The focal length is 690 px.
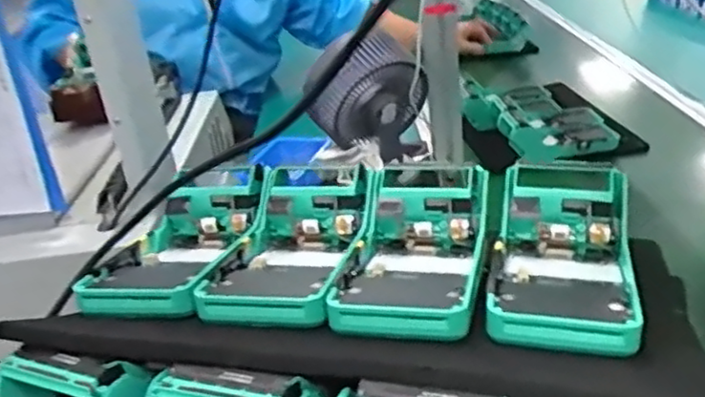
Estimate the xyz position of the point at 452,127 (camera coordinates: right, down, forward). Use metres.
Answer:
(0.147, -0.105, 1.018)

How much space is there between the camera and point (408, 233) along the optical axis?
1.521 ft

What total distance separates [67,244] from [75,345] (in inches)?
18.14

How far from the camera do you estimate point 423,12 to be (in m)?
0.89

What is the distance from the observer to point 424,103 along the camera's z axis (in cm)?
94.7

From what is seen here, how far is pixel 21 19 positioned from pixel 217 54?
393 mm

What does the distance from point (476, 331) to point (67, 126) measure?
87.9 cm

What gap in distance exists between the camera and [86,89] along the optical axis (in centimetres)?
98.3

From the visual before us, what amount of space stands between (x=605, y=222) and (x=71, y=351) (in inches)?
12.47

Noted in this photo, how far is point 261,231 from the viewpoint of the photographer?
0.48 meters

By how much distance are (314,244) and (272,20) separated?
1120 mm

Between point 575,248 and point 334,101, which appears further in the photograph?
point 334,101

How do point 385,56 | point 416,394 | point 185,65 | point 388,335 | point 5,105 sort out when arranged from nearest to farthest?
point 416,394 → point 388,335 → point 5,105 → point 385,56 → point 185,65

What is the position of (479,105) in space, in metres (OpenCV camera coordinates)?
(0.207, -0.152, 1.134)

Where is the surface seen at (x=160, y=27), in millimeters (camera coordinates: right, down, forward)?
(-365, -325, 1314)

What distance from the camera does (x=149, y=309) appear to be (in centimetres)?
38.3

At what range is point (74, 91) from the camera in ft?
3.24

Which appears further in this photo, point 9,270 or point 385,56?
point 385,56

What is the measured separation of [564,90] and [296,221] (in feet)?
3.09

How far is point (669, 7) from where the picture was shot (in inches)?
76.16

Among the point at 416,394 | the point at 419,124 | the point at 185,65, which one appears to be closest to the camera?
the point at 416,394

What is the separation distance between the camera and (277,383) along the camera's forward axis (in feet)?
0.99

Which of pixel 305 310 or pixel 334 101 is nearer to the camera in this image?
pixel 305 310
